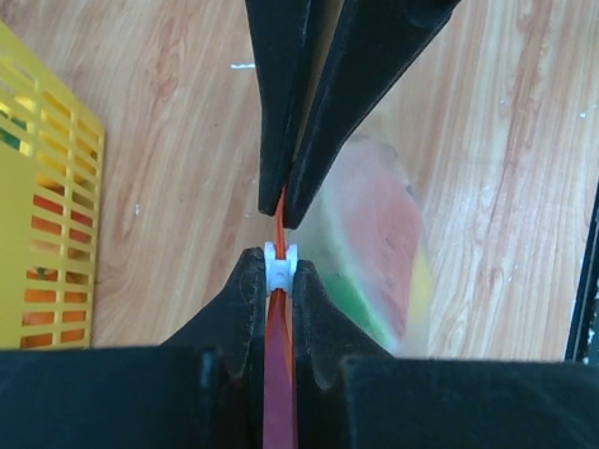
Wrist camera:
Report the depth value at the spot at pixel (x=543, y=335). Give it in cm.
37 cm.

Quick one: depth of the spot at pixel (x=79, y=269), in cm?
38 cm.

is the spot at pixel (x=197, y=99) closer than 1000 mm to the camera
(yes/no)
Yes.

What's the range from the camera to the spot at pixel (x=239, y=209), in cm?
41 cm.

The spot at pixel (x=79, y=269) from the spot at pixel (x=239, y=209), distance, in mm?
134 mm.

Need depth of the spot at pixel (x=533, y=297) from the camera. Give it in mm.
371 mm.

